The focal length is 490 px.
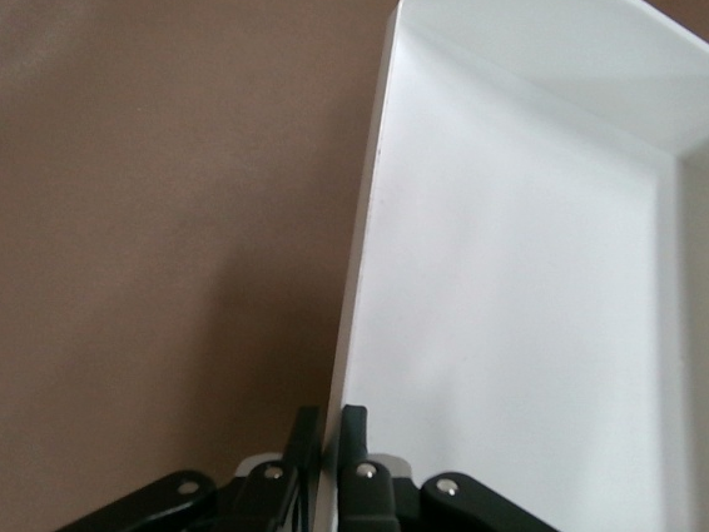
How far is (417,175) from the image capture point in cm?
24.3

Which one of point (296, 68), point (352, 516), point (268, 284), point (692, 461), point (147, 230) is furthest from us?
point (296, 68)

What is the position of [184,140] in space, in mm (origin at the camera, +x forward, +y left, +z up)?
(370, 129, 95)

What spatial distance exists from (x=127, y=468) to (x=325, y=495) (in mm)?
226

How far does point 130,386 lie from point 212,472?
0.080 meters

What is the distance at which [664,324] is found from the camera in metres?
0.276

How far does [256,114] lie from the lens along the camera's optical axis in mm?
403

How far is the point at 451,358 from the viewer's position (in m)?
0.223

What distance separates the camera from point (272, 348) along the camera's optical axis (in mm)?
366

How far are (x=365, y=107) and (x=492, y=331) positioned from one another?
0.958 feet

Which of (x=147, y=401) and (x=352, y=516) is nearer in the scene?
(x=352, y=516)

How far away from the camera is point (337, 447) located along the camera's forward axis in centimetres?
13.9

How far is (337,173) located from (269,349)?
164mm

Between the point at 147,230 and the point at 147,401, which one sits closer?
the point at 147,401

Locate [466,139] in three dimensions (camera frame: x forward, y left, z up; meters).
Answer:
(0.260, -0.060, 0.068)

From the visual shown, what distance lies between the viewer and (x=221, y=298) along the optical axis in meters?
0.356

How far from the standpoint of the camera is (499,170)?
26.3 cm

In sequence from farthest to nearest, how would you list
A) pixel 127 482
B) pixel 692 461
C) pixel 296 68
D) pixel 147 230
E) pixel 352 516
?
pixel 296 68 > pixel 147 230 > pixel 127 482 > pixel 692 461 > pixel 352 516

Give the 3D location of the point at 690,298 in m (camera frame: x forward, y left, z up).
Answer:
(0.281, -0.198, -0.019)

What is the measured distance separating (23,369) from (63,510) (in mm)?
87

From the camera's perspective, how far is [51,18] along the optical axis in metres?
0.346

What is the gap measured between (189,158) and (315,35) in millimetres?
178

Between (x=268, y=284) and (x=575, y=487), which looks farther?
(x=268, y=284)
